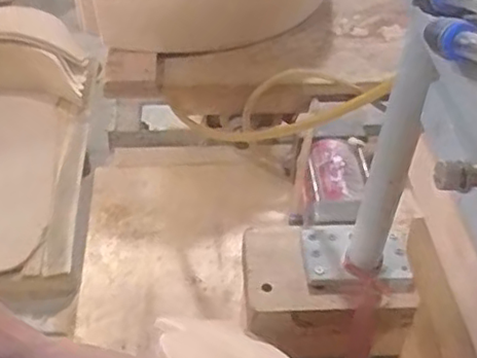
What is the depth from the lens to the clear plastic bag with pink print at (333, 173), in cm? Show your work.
Edges: (337, 139), (337, 201)
True span across the line of sight ≈ 7.9 cm
Apparent span = 201 − 139 = 62 px
Focal length ≈ 650 px
Depth = focal length × true span ÷ apparent span = 650 × 7.9 ÷ 62 = 82.8 cm
